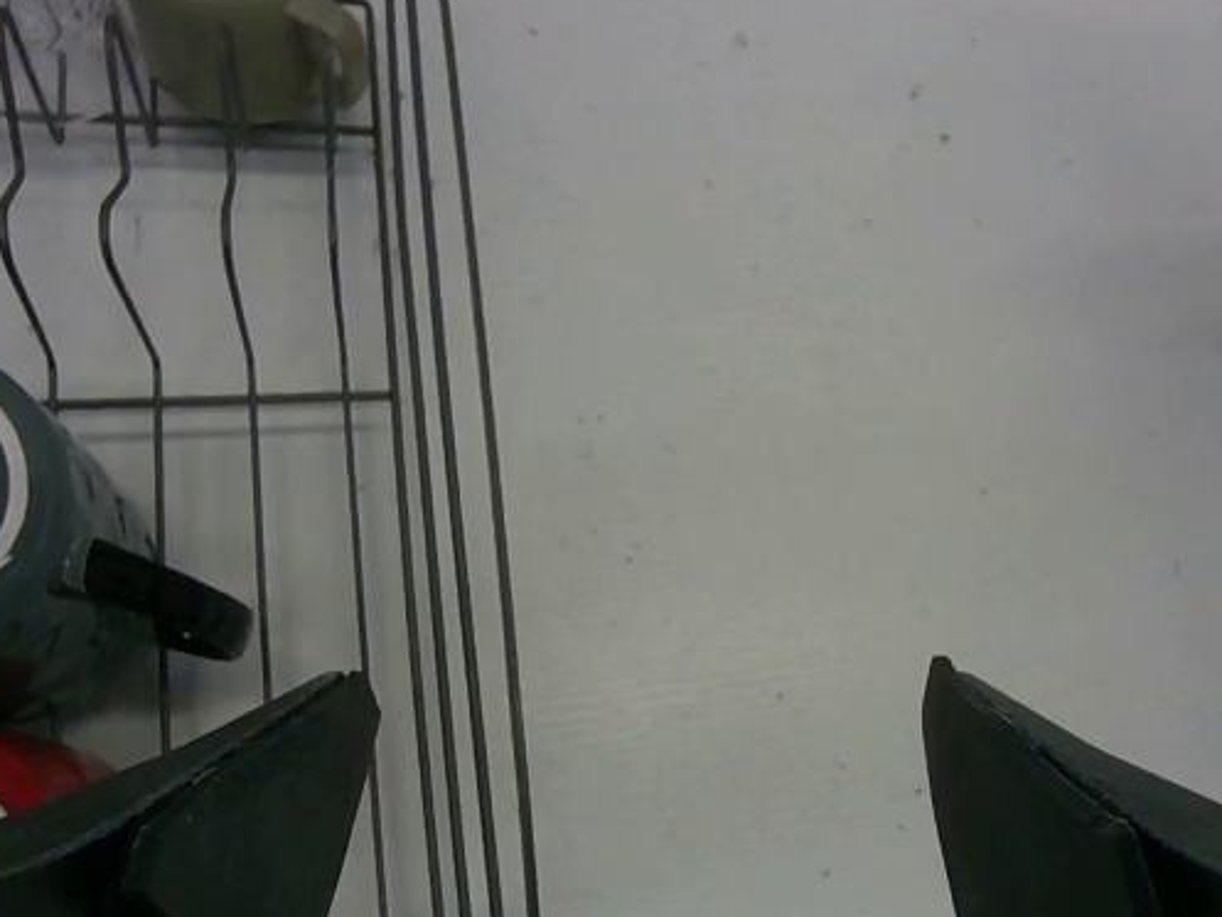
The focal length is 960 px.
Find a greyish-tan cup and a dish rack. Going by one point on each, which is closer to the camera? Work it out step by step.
Greyish-tan cup: pixel (296, 38), depth: about 31.8 cm
Dish rack: pixel (242, 308), depth: about 35.1 cm
Compare the depths: 31.8 < 35.1
Answer: greyish-tan cup
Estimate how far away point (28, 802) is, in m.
0.207
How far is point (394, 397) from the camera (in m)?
0.358
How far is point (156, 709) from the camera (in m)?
0.310
